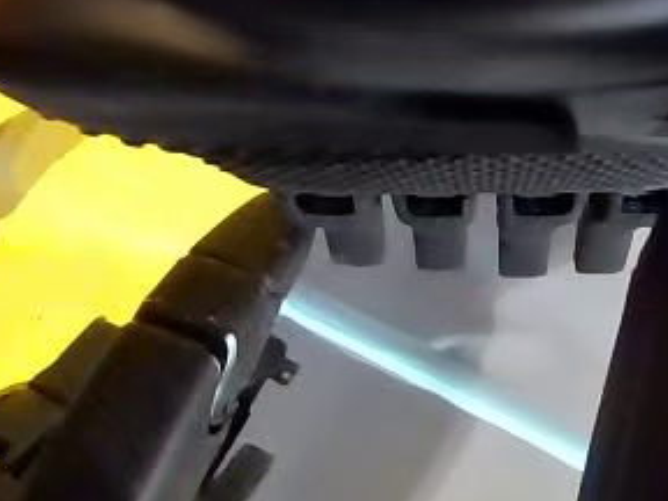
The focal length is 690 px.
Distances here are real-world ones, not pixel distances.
d(the spot at 360,154, the spot at 414,149) ... 0.7 cm.
camera range to the spot at 256,138 ... 7.4 cm.
camera range to the spot at 606,460 ... 6.5 cm.
depth to the spot at 360,154 ... 7.7 cm.
the spot at 10,481 distance from lens ... 20.9 cm.
distance from the spot at 611,124 to the spot at 256,138 ... 3.5 cm.
